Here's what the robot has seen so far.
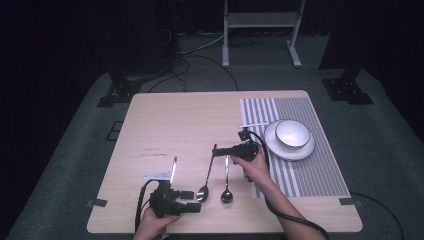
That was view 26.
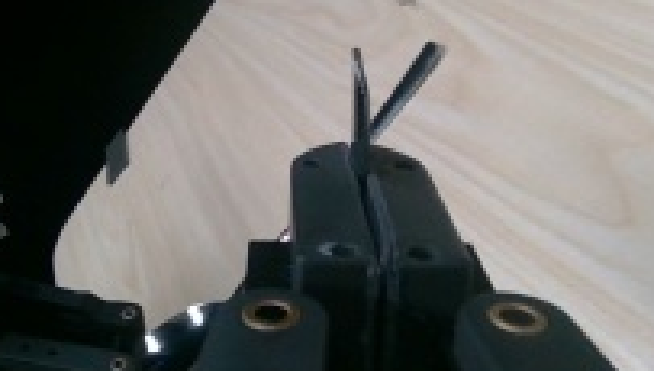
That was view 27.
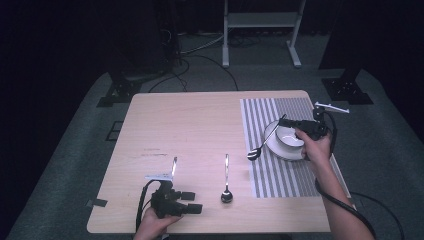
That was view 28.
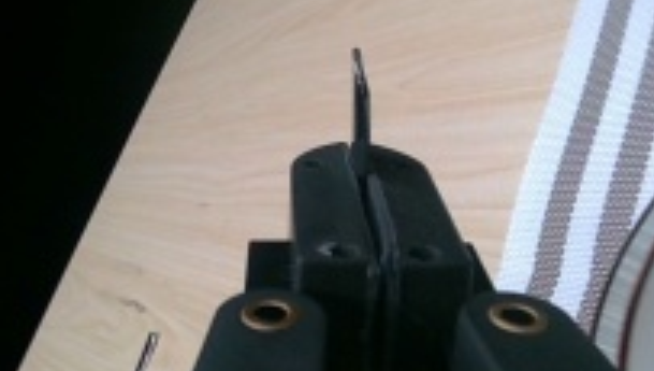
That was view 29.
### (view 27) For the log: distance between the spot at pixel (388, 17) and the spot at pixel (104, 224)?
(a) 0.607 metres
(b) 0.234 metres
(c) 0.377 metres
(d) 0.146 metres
b

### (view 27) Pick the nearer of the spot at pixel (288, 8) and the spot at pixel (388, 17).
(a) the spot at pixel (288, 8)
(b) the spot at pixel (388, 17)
b

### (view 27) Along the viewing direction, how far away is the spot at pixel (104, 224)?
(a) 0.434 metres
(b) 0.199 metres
a

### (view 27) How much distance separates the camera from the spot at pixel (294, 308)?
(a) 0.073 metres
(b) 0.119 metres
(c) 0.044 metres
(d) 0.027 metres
a

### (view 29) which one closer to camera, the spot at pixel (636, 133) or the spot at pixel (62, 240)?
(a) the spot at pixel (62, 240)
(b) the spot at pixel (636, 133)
b

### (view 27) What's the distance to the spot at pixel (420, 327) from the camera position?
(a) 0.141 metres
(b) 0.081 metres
b

